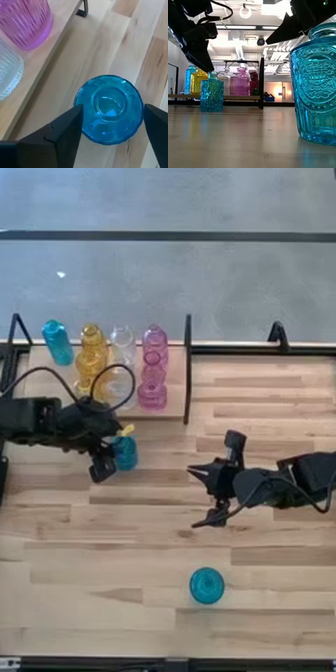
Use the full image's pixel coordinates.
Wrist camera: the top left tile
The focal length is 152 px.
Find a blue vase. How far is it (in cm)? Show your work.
Pixel: (109, 110)
Opposite edges: (99, 75), (120, 143)
Apparent span = √((120 − 99)² + (143 − 75)²) = 71 px
Real span ≈ 5.3 cm
Depth = focal length × real span / apparent span = 152 × 5.3 / 71 = 11.3 cm
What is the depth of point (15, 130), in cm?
20.7
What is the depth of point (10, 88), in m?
0.173
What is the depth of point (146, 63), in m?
0.238
